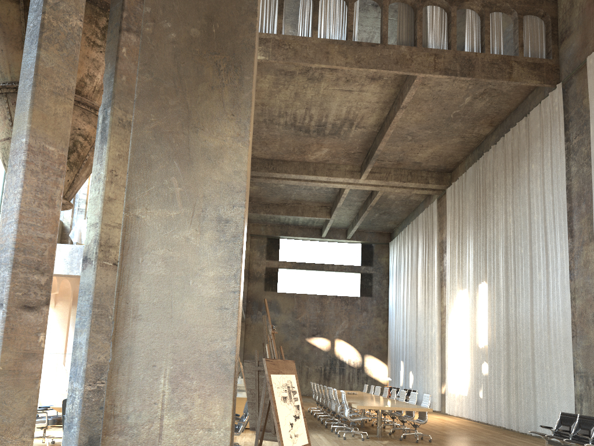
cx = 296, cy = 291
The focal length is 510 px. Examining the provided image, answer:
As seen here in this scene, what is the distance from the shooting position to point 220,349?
4.48m

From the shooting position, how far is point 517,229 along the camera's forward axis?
14.2 m

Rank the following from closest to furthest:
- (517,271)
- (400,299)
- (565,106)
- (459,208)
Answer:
(565,106)
(517,271)
(459,208)
(400,299)

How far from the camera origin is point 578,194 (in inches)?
465

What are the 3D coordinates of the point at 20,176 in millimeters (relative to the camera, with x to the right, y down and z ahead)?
(-2064, -859, 3806)

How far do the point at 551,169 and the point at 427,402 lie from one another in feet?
21.7

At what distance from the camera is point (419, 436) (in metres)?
12.0

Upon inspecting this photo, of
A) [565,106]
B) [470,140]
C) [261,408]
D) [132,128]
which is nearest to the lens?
[132,128]

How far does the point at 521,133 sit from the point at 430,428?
28.3ft

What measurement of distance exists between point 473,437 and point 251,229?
1891 cm

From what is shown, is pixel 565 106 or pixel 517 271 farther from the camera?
pixel 517 271

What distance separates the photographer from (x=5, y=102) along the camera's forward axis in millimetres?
6668

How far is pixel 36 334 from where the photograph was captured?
380cm

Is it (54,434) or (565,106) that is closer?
(54,434)

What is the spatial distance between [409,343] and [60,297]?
613 inches

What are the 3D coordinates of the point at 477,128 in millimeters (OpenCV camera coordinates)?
(5805, -5260, 16431)

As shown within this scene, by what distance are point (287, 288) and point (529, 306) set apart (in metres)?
44.8

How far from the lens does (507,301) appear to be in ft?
47.8

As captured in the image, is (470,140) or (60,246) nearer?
(60,246)

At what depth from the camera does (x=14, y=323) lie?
370cm

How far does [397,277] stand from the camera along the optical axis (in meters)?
26.7

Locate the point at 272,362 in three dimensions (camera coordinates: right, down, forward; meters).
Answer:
(-0.22, 0.63, 4.62)

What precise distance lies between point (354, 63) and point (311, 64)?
1070mm
